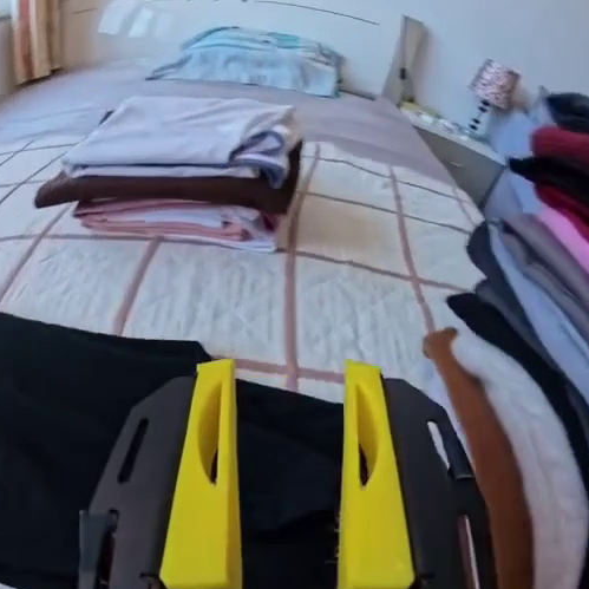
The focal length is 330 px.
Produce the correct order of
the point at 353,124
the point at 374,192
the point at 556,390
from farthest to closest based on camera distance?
the point at 353,124 → the point at 374,192 → the point at 556,390

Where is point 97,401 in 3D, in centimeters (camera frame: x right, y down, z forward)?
(-17.7, 8.3, 25.3)

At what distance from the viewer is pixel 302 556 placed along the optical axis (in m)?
0.195

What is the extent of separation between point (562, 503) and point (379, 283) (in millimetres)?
350

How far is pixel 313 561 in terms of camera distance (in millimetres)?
194

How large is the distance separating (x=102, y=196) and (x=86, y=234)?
3.54 inches

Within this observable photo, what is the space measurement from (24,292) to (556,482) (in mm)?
556

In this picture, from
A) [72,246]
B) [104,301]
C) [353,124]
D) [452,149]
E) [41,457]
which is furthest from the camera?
[452,149]

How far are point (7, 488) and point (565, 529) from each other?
1.372 ft

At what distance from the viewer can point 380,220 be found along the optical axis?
1.938 feet

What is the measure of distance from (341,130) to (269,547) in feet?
3.457

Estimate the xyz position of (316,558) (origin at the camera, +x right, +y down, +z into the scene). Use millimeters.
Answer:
(18, 198, 195)

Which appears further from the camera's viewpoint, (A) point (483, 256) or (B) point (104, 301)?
(B) point (104, 301)

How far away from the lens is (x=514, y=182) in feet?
5.059

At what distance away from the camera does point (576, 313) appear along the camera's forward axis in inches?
6.23

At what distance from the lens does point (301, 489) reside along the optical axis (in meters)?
0.232

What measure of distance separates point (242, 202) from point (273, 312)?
0.135 meters

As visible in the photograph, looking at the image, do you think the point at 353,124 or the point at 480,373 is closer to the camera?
the point at 480,373

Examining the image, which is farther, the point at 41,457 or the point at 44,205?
the point at 44,205

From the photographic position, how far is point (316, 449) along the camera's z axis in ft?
0.858

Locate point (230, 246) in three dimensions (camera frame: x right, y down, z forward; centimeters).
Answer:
(-8.5, -6.7, 45.2)

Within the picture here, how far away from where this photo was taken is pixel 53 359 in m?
0.274

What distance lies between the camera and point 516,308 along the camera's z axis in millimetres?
221
